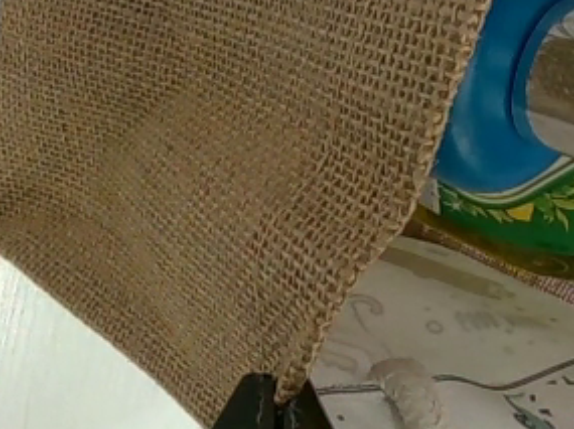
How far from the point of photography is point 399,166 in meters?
0.12

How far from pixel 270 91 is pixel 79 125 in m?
0.07

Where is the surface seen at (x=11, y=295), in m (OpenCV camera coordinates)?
(-0.092, 0.027, 0.257)

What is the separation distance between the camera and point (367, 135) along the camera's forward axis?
0.12 metres

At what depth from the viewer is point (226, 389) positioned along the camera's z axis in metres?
0.15

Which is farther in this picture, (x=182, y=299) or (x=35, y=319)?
(x=35, y=319)

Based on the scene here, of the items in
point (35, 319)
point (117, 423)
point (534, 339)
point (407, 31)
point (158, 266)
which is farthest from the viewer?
point (117, 423)

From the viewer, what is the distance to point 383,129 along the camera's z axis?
12.1 cm

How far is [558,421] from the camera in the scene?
198mm

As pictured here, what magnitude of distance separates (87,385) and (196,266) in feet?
0.51

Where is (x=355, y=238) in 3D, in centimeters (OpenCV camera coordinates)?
(1.1, 0.4, 12.4)

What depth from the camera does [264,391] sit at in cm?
12.8

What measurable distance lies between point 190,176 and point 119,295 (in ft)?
0.12

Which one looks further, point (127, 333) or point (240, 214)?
point (127, 333)

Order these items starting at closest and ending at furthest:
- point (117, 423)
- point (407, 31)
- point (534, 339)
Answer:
1. point (407, 31)
2. point (534, 339)
3. point (117, 423)

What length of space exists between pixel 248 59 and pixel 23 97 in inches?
3.58

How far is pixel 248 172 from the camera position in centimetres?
14.3

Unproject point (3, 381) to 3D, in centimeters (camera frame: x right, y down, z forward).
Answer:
(-9.9, 5.8, 26.6)

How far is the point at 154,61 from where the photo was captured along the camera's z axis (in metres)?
0.17

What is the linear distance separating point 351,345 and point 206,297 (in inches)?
2.29

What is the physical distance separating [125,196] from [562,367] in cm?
13.7

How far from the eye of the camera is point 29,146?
0.21 meters

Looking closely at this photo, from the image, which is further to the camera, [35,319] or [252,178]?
[35,319]
